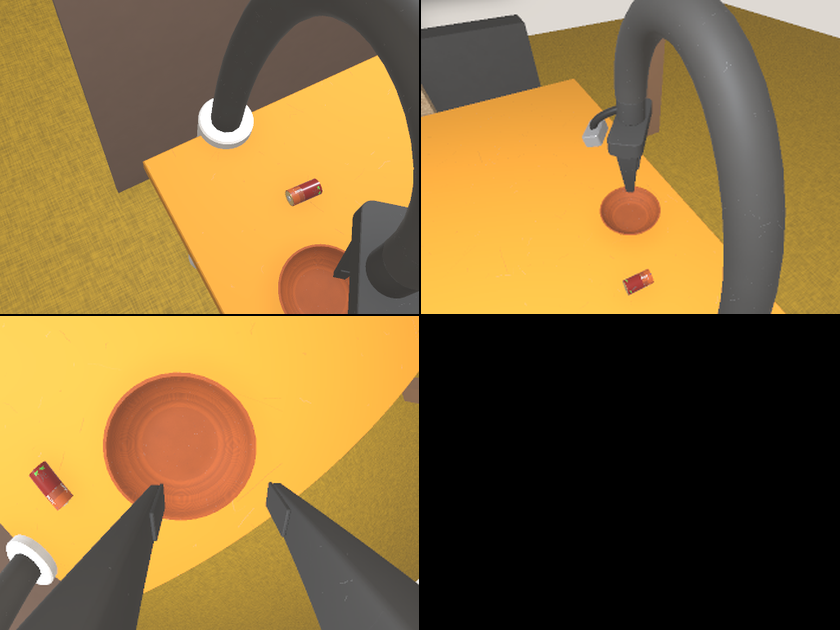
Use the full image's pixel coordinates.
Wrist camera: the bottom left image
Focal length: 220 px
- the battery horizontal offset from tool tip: Left by 162 mm
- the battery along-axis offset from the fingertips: 69 mm
